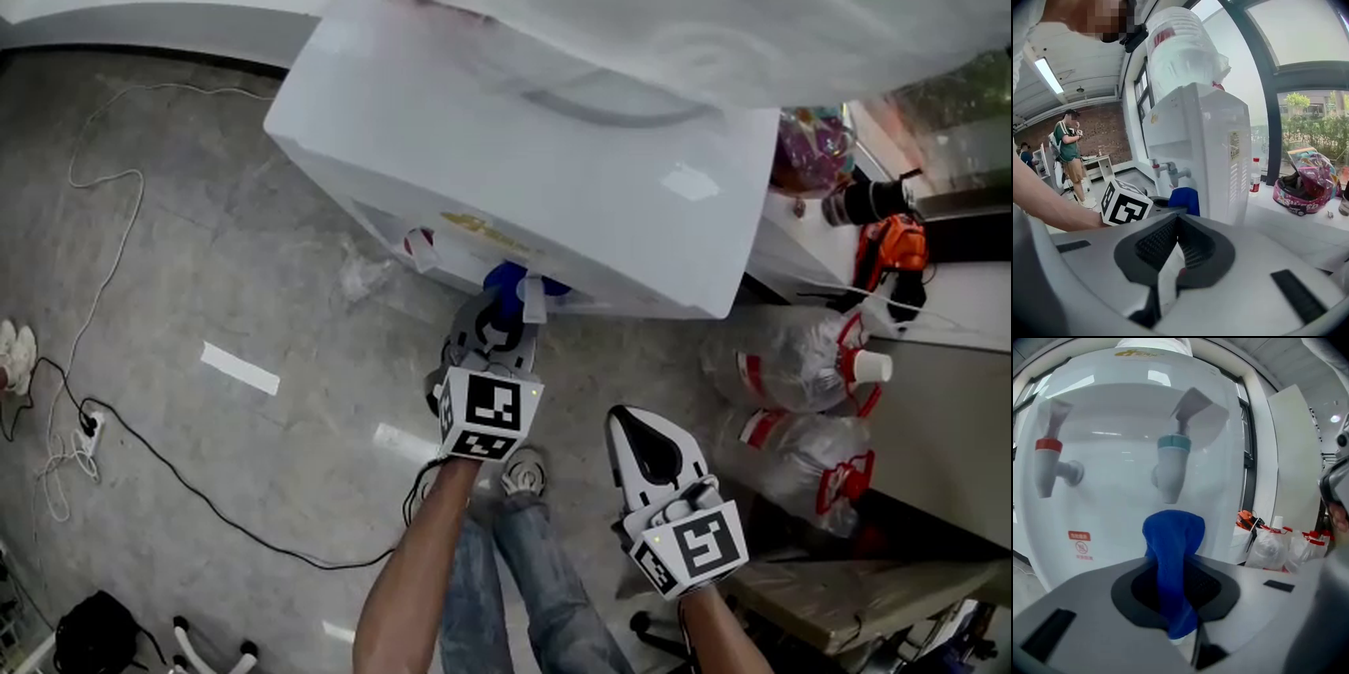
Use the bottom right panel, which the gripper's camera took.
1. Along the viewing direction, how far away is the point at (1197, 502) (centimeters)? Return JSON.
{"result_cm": 12.8}
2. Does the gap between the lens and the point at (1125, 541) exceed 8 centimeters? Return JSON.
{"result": true}
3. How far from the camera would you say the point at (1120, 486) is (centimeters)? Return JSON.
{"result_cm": 10.0}
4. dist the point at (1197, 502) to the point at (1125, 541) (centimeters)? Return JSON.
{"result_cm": 10.3}
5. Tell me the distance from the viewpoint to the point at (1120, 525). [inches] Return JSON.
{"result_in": 4.1}
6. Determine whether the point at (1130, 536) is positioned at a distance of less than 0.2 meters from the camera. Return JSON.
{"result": true}
